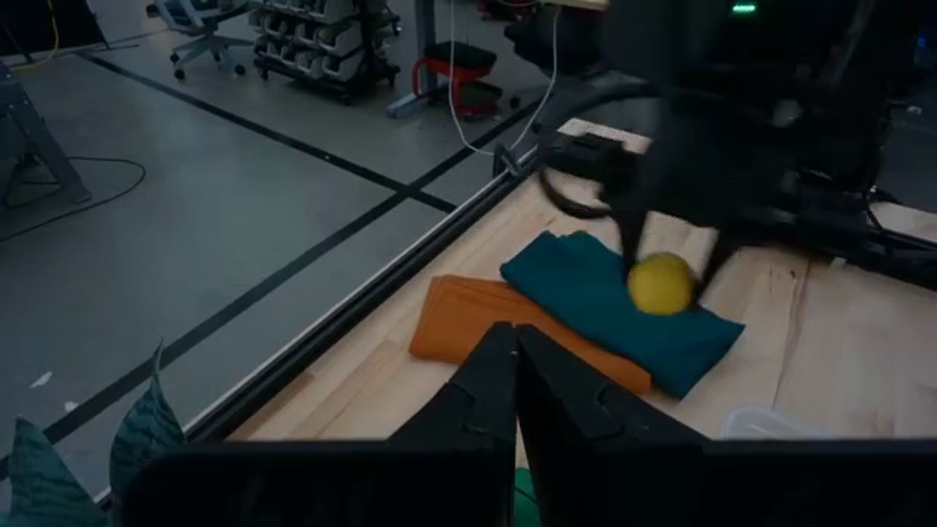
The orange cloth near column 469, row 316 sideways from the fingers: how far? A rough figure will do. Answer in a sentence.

Measured left/right from the fingertips, the orange cloth near column 469, row 316 sits 14 millimeters left.

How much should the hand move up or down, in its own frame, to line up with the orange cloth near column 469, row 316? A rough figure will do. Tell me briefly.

Go 168 millimeters down.

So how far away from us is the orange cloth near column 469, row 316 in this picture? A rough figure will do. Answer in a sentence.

Measured from the camera, the orange cloth near column 469, row 316 is 509 millimeters away.

